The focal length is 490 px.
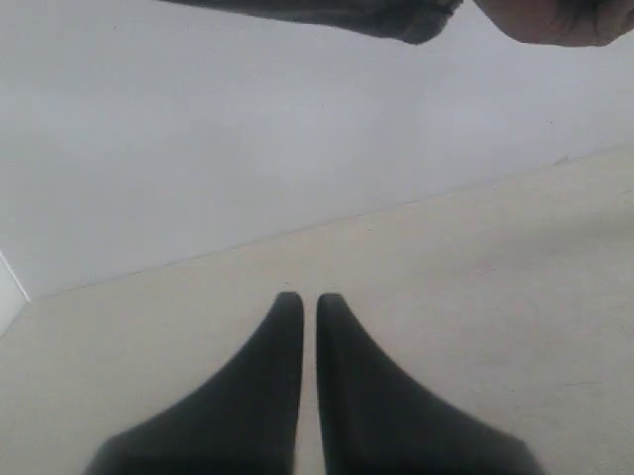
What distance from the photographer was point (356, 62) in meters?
0.598

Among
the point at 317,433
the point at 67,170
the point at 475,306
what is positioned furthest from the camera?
the point at 67,170

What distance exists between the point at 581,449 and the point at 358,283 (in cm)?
27.7

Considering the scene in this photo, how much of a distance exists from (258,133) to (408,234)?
23.4cm

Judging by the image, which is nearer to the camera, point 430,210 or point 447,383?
point 447,383

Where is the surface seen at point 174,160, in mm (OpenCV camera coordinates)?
(-181, -71, 631)

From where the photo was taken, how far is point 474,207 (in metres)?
0.654

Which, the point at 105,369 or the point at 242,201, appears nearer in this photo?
the point at 105,369

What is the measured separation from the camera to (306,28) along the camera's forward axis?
1.879 ft

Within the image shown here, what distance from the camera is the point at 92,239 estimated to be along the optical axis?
2.213ft

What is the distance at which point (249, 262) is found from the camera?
667 millimetres

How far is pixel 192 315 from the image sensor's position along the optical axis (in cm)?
58.7

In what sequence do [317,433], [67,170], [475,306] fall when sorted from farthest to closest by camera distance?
1. [67,170]
2. [475,306]
3. [317,433]

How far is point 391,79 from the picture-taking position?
2.010 feet

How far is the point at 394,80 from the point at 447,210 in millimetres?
187

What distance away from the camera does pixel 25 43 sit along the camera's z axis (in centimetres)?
54.7

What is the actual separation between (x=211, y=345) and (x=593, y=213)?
458mm

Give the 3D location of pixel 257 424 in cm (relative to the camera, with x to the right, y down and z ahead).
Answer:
(-0.7, 2.6, 6.1)

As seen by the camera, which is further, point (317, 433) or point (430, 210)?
point (430, 210)

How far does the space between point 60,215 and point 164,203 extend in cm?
13.5

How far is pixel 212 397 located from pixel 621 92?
74.1 cm

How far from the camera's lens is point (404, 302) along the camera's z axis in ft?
1.675

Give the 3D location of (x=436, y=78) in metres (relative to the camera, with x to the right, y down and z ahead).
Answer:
(0.153, -0.173, 0.618)
